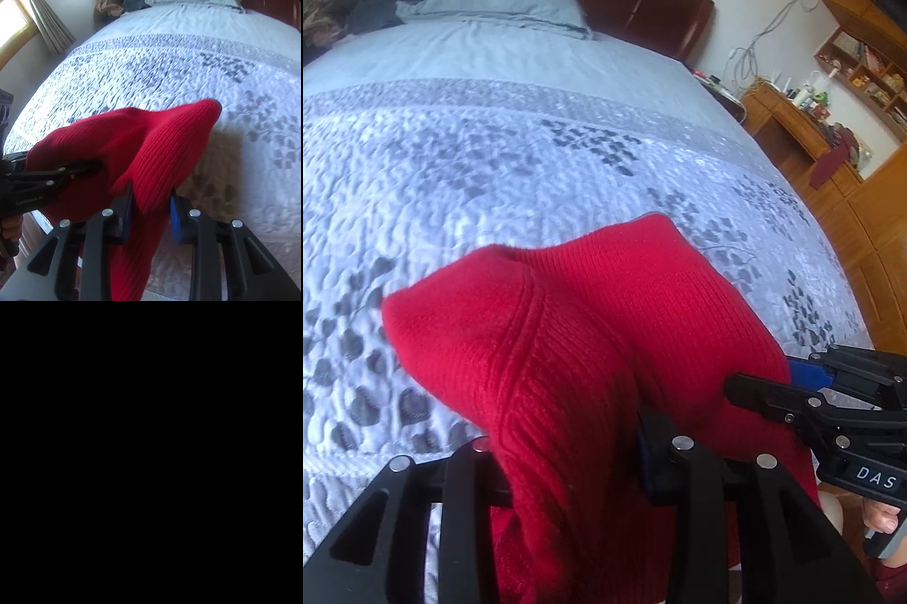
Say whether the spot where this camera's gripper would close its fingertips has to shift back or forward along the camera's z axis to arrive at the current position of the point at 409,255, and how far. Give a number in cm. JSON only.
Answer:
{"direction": "forward", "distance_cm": 8.0}

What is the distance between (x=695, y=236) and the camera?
1.295ft

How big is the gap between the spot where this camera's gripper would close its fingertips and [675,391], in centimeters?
4.8

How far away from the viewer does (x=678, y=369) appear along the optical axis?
5.55 inches

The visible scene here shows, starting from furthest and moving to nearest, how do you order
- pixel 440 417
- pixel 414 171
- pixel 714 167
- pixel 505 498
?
pixel 714 167
pixel 414 171
pixel 440 417
pixel 505 498

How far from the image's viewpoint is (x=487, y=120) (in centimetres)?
35.7

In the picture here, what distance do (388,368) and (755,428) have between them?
0.238m

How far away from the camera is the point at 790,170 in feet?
5.780

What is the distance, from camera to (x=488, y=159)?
0.317m

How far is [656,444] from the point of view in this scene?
0.277ft

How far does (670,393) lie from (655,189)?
0.365 meters

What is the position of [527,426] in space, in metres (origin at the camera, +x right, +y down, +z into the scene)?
(-0.023, 0.037, 0.077)

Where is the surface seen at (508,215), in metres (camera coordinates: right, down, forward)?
(-0.099, -0.092, 0.279)

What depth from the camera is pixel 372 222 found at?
0.204 m

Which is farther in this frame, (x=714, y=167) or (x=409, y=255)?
(x=714, y=167)

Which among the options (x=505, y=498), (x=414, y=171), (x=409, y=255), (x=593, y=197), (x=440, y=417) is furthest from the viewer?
(x=593, y=197)

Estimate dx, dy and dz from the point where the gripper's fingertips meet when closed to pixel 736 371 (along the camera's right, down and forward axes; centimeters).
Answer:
(8.3, -0.5, 1.2)

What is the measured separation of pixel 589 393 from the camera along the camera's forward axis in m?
0.094

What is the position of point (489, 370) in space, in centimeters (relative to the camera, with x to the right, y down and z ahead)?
(-3.9, 2.3, 9.0)

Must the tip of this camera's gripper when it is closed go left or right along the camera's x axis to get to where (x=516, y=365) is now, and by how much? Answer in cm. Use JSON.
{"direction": "left", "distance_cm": 1.9}

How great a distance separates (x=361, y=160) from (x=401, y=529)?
396 millimetres

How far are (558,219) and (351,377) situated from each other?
0.258 metres

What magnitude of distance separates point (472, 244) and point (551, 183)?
151 mm

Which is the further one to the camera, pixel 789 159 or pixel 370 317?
pixel 789 159

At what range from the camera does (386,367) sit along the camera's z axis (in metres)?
0.157

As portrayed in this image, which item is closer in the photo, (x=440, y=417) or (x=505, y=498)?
(x=505, y=498)

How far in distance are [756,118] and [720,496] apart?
2493mm
